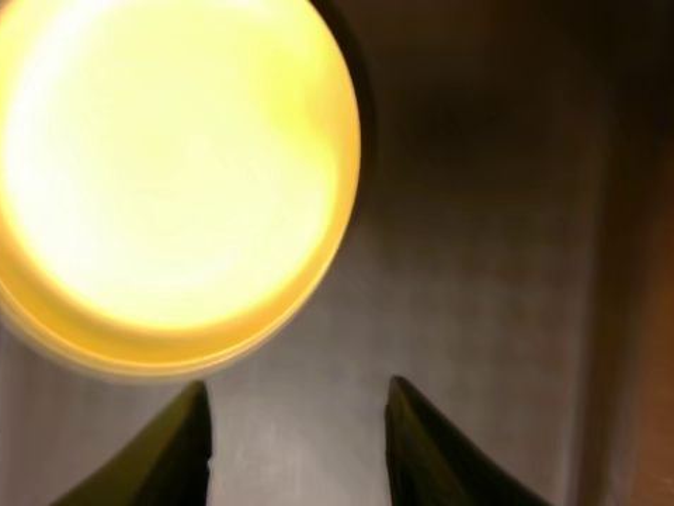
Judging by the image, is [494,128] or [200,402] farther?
[494,128]

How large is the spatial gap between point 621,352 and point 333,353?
4.48 inches

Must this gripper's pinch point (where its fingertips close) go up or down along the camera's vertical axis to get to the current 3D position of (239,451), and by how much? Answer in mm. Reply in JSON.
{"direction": "down", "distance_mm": 55}

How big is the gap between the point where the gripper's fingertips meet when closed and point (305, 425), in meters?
0.113

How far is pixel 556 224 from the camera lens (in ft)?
0.623

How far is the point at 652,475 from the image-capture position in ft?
0.635

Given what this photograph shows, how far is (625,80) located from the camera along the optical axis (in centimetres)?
18.7

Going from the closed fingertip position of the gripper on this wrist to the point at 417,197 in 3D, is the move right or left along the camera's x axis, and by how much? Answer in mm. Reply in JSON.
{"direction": "right", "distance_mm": 43}

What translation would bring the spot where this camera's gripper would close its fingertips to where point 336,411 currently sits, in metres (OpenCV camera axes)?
(0.010, 0.034, 0.104)

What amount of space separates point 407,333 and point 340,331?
0.028 metres

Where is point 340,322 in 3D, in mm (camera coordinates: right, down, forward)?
(1, 30, 196)

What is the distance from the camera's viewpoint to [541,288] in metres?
0.191

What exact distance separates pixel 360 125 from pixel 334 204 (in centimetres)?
3.5

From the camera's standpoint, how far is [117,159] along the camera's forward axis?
19.7 cm

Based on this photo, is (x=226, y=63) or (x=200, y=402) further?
(x=226, y=63)

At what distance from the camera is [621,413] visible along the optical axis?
193 millimetres

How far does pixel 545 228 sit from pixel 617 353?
0.057 m

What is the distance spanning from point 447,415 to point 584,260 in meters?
0.083

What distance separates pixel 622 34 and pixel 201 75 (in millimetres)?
169

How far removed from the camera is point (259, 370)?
20.0 centimetres

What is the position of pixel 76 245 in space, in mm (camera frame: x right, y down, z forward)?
(-121, -4, 200)

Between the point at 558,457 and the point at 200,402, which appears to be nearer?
the point at 200,402

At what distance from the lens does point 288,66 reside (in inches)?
7.33

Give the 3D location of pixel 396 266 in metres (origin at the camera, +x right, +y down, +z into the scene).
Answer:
(0.024, 0.006, 0.194)

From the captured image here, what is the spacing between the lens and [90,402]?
20.5 centimetres
